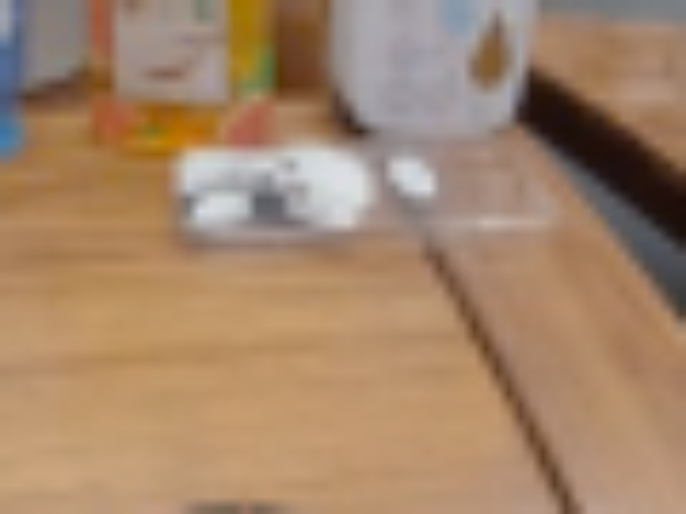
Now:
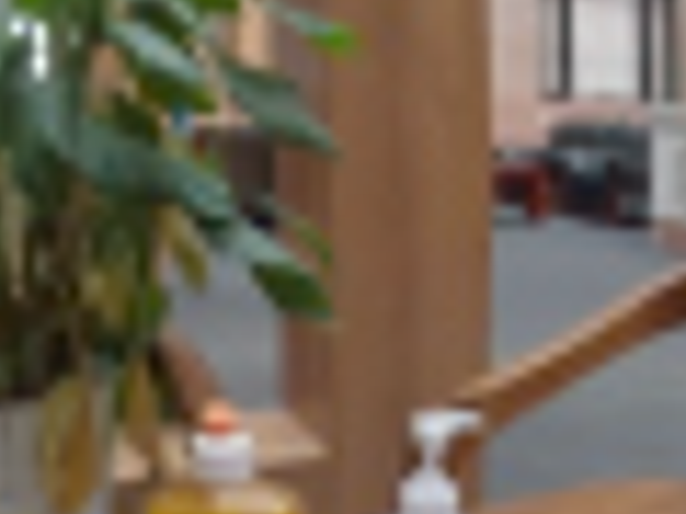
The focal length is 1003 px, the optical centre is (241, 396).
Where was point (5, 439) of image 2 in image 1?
out of view
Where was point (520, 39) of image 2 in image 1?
out of view
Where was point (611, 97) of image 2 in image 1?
out of view
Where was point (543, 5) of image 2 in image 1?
out of view
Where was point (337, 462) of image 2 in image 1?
out of view
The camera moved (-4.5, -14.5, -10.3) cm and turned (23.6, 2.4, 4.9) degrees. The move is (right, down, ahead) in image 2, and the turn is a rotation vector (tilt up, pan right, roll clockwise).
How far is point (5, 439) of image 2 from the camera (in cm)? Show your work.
Same point in image 1: out of view, so can't triangulate
Estimated depth ≈ 90.1 cm
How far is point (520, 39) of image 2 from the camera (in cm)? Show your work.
Same point in image 1: out of view, so can't triangulate
Estimated depth ≈ 730.2 cm
